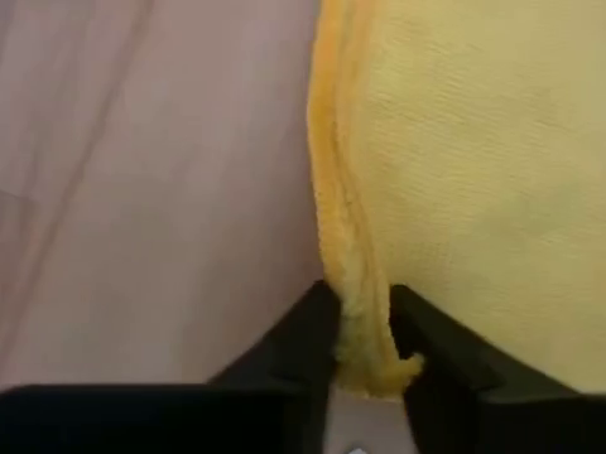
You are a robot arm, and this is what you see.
> From the camera's point of view, which is nearer: the surface at <226, 68> or the surface at <419, 416>?
The surface at <419, 416>
> Work out how far the surface at <405, 269> is from the camera's viewpoint. In meters, please.
0.100m
> Please give distance of the surface at <73, 115> from the surface at <272, 39>. In meters, please.
0.051m
> Calculate the distance from the surface at <419, 416> to the surface at <285, 129>. In meters, please.
0.071m
> The surface at <272, 39> is how far from the camera (meters)?
0.102m
> Compute the depth of the surface at <73, 115> in camera coordinates. In meters, please.
0.100m
> Camera distance of the surface at <207, 281> (meters)?
0.099m
